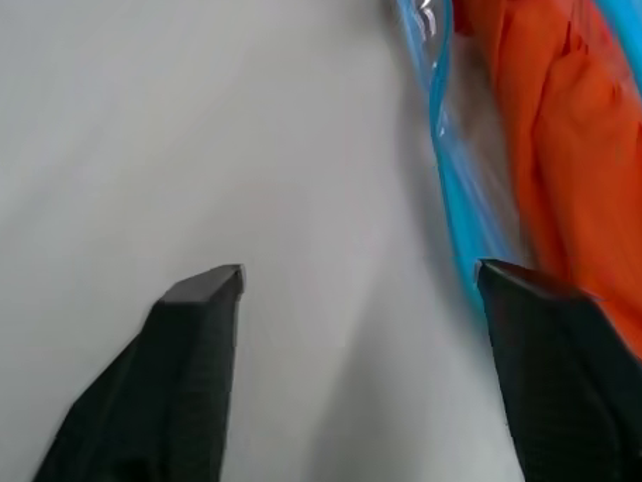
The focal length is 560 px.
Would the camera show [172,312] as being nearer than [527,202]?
Yes

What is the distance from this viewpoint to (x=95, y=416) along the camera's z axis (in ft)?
0.213

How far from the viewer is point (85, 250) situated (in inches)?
5.51

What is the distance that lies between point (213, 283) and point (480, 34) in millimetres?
131

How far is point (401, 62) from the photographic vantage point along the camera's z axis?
0.640 feet

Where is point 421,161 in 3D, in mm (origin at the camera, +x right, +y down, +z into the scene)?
(31, -25, 173)

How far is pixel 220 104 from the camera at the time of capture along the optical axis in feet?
0.565

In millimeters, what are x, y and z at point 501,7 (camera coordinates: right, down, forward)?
(54, -70, 163)

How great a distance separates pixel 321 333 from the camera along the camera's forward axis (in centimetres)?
13.8

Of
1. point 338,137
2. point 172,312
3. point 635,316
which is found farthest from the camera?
point 338,137

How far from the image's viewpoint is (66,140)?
0.513 ft

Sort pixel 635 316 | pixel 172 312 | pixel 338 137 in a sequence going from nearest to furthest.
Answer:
pixel 172 312, pixel 635 316, pixel 338 137

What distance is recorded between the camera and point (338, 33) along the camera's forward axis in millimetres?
199

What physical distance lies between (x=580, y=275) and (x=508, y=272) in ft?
0.206

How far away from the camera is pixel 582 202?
147mm

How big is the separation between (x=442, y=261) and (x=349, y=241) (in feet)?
0.087

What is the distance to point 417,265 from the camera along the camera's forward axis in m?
0.153

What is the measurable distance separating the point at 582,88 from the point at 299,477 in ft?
0.423

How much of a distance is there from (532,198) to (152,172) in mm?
108

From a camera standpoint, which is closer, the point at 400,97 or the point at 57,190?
the point at 57,190

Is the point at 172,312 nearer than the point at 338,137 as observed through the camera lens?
Yes

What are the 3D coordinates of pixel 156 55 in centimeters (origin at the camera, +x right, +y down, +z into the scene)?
(-5.3, -5.9, 17.9)

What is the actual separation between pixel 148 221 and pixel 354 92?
8.1 centimetres
